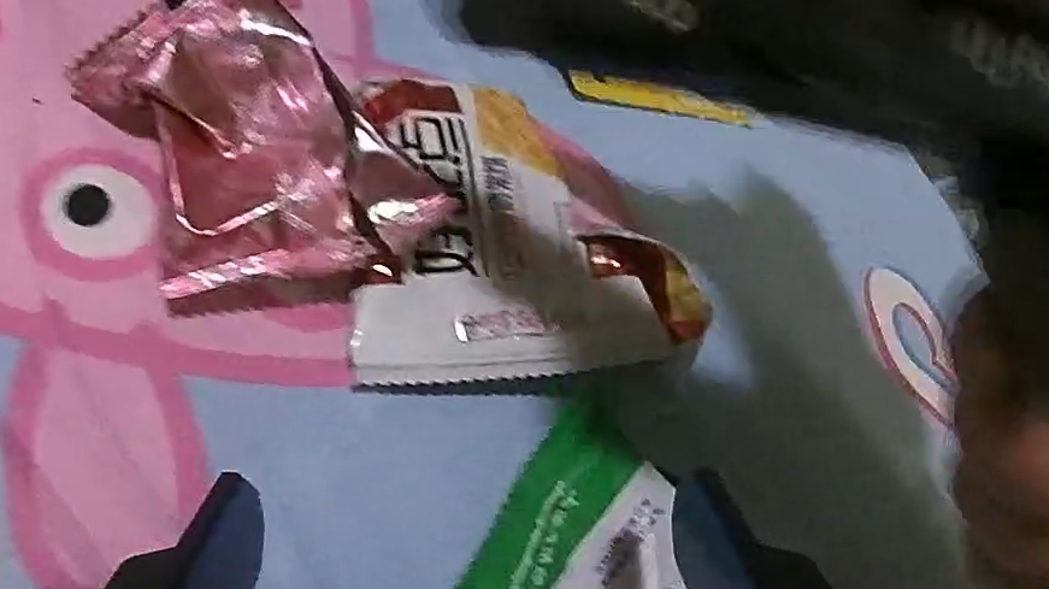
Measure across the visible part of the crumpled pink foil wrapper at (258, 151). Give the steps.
Real span ~ 5.1 cm
Edge pixels: (161, 233), (342, 81)
Apparent span = sqrt((342 - 161)**2 + (233 - 81)**2) = 236 px
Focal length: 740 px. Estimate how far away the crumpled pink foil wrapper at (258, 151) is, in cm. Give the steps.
Depth = focal length * real span / apparent span = 740 * 5.1 / 236 = 16.0 cm
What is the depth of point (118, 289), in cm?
13.5
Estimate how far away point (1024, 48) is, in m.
0.062
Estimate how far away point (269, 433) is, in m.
0.135
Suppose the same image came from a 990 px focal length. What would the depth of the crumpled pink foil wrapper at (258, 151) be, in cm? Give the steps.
Depth = focal length * real span / apparent span = 990 * 5.1 / 236 = 21.4 cm
